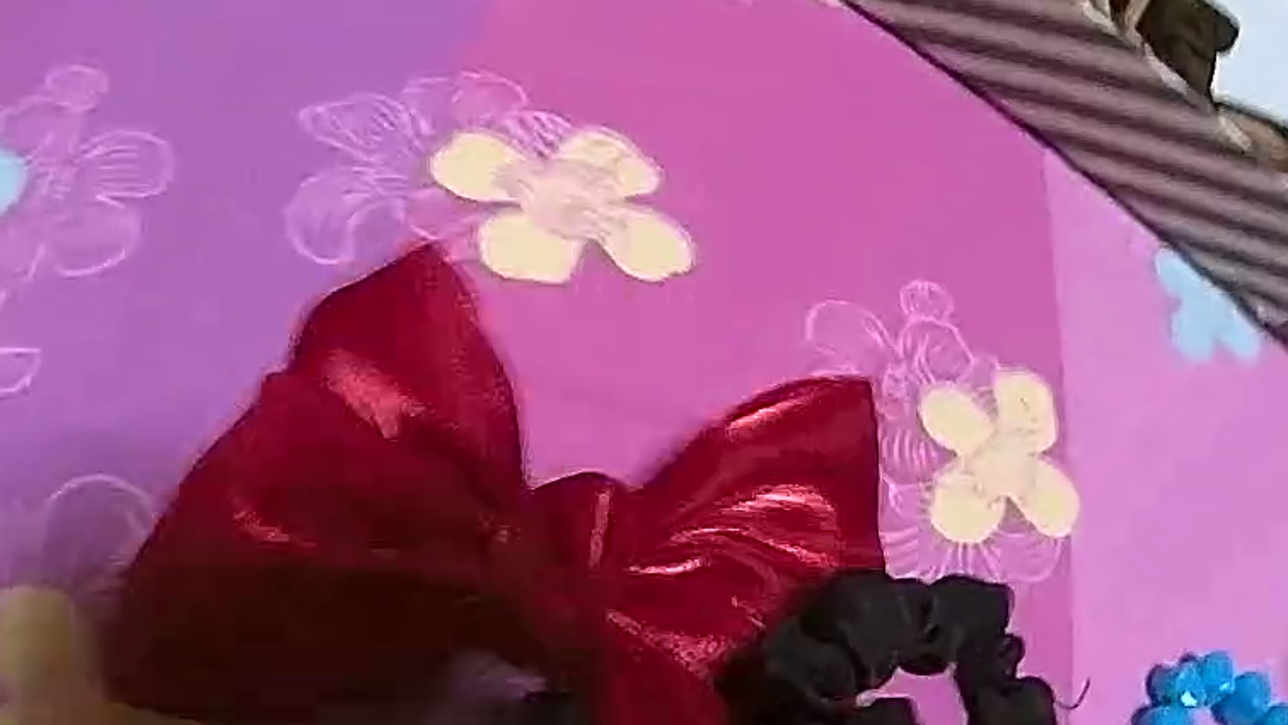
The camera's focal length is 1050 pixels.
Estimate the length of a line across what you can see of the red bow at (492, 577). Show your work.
Actual size ≈ 6.8 cm
Edge pixels: (192, 468), (721, 660)
Size in the image = √((721 - 192)² + (660 - 468)²) = 563 px
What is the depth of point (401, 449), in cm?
11.7
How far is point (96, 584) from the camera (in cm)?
12.0
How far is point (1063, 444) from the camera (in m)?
0.20
